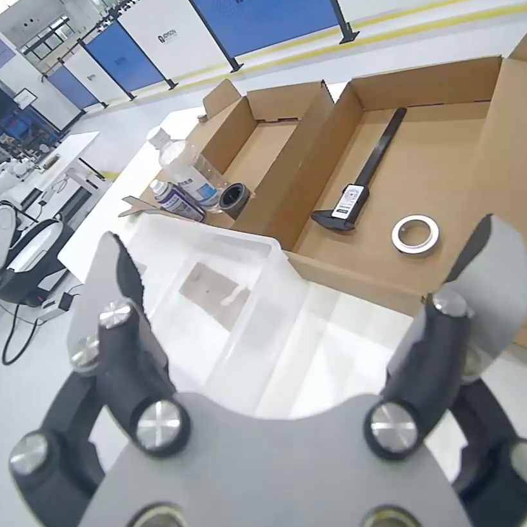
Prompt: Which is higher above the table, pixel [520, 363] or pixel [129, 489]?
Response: pixel [129, 489]

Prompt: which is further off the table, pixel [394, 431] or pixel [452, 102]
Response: pixel [394, 431]

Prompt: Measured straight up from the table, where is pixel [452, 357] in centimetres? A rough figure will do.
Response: roughly 24 centimeters

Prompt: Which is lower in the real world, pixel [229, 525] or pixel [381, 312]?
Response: pixel [381, 312]

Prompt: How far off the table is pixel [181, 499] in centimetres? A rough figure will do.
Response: roughly 28 centimeters

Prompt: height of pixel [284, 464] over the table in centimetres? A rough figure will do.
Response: roughly 27 centimeters

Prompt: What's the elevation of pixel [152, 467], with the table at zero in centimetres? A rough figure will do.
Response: roughly 28 centimeters

